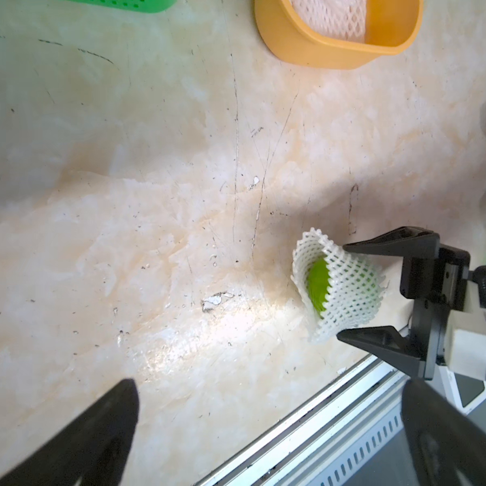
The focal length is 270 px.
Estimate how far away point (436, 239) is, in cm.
23.7
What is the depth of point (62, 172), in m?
0.210
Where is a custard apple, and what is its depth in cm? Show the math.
Pixel: (318, 285)
Opposite edges: (318, 258), (318, 314)
Span in the image = 314 - 258 = 56 px
Real span: about 4.9 cm
Depth = focal length * real span / span in the image = 270 * 4.9 / 56 = 23.6 cm
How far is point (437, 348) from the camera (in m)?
0.245
